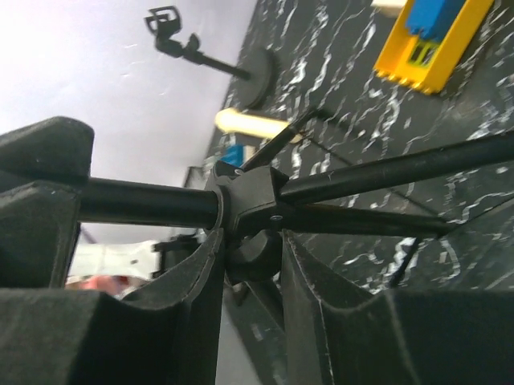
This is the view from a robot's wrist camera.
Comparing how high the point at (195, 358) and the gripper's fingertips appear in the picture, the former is lower.
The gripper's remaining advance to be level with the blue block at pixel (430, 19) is 23 cm.
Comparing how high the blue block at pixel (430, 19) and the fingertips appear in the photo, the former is higher.
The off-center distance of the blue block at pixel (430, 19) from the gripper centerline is 16 cm right.
